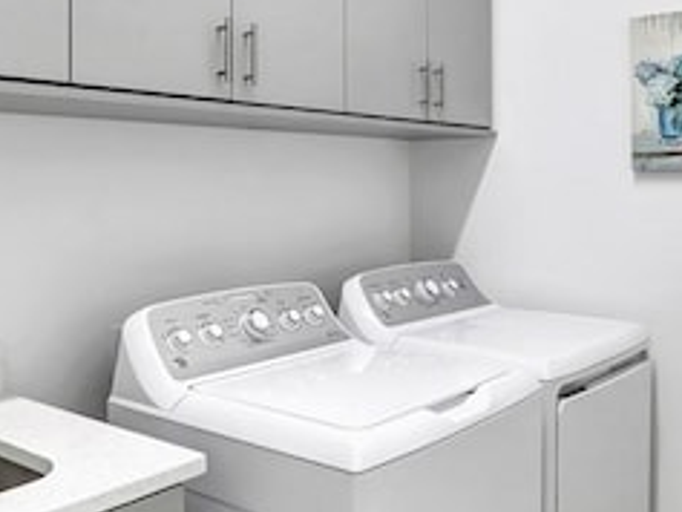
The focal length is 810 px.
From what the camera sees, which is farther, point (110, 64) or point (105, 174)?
point (105, 174)

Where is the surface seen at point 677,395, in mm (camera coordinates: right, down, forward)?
(971, 394, 2372)

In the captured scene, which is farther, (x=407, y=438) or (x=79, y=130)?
(x=79, y=130)

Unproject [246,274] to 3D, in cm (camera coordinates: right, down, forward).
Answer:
(-27, 5, 228)

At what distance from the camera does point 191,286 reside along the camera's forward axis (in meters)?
2.12

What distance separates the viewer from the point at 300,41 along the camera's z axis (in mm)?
1838

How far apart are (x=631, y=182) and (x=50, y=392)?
1689 millimetres

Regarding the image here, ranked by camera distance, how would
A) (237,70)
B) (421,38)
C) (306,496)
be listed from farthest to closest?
(421,38) > (237,70) > (306,496)

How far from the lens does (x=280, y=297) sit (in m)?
1.99

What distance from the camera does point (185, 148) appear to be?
2.08m

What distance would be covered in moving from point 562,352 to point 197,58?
1069mm

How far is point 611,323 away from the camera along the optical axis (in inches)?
90.8

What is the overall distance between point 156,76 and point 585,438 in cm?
129

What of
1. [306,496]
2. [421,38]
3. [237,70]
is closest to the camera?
[306,496]

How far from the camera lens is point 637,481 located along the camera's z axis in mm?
2270

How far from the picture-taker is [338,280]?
2.60m

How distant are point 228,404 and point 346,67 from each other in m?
0.89

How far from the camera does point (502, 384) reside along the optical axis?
170cm

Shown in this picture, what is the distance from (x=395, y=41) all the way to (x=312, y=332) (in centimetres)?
81

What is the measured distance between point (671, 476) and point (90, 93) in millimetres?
1948

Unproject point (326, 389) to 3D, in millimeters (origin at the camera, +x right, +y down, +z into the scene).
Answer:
(-29, 258, 1622)

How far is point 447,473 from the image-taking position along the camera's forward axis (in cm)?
151

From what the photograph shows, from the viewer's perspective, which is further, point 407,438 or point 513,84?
point 513,84
